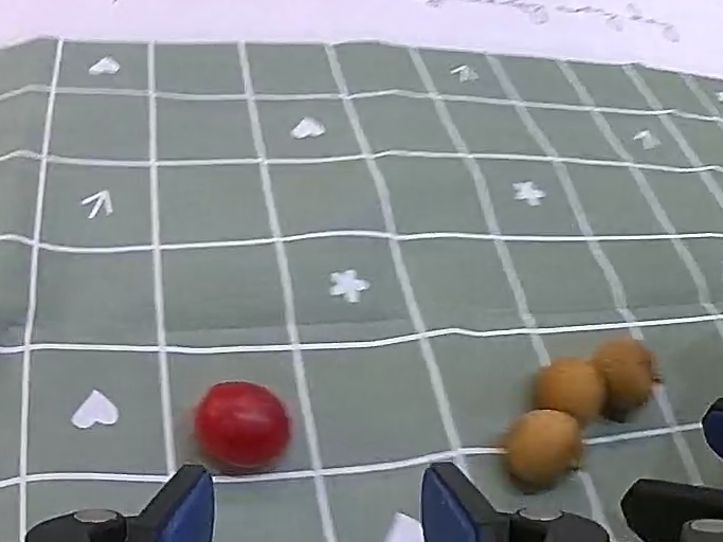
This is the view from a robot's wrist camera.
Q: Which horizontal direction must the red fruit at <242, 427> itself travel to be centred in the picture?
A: Right
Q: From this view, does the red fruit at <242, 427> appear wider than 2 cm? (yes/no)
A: Yes
